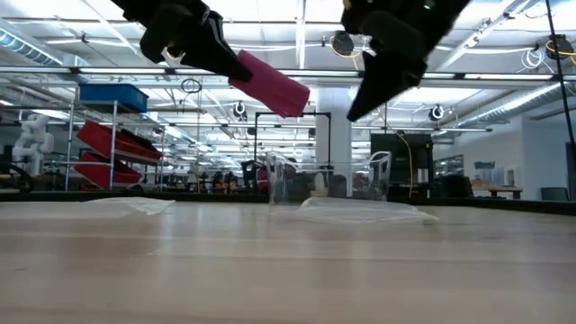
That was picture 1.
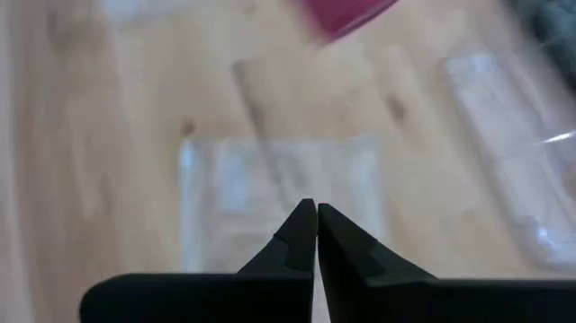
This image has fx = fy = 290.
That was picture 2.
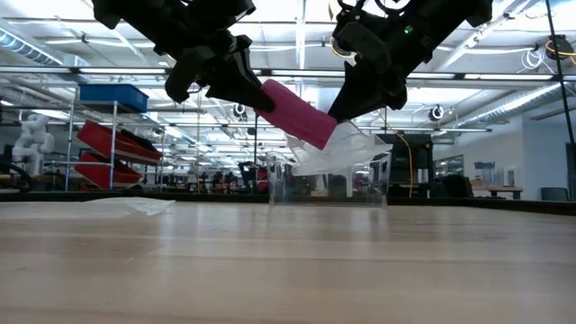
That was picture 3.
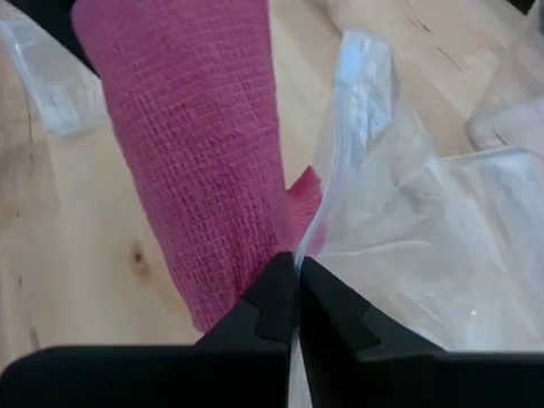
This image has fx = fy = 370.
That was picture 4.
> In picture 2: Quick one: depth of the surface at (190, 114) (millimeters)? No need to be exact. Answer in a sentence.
The surface at (190, 114) sits 238 mm from the camera.
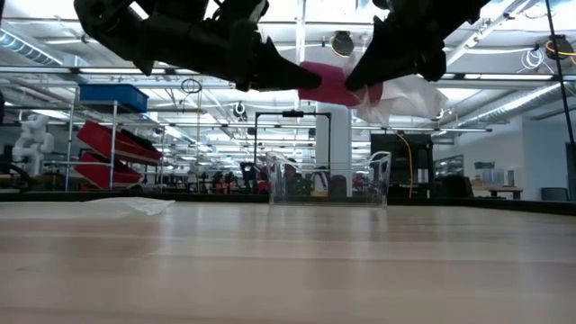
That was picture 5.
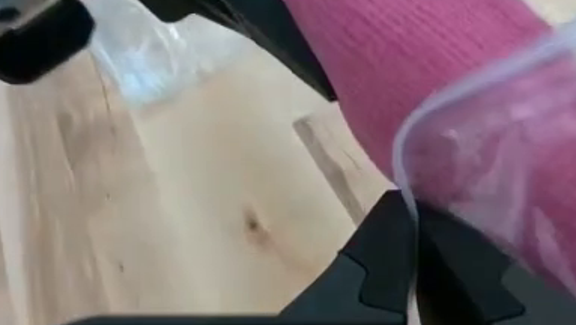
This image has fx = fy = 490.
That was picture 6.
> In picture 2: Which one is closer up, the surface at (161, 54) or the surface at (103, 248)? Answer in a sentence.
In the depth comparison of the surface at (161, 54) and the surface at (103, 248), the closer one is the surface at (103, 248).
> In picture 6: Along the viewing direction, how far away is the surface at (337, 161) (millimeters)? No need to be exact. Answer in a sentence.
The surface at (337, 161) lies at roughly 299 mm from the camera.
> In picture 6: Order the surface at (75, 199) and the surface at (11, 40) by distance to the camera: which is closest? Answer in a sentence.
Of the surface at (75, 199) and the surface at (11, 40), the shallower in depth is the surface at (11, 40).
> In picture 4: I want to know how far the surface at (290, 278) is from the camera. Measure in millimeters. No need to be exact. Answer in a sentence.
Relative to the camera, the surface at (290, 278) sits at a depth of 86 mm.
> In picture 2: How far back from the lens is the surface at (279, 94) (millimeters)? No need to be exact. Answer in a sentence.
Along the camera's viewing axis, the surface at (279, 94) is 258 mm out.
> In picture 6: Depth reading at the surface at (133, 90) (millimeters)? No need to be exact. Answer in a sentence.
Measured from the camera, the surface at (133, 90) is 352 mm away.
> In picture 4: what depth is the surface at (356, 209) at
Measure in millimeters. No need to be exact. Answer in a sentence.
The depth at the surface at (356, 209) is 243 mm.
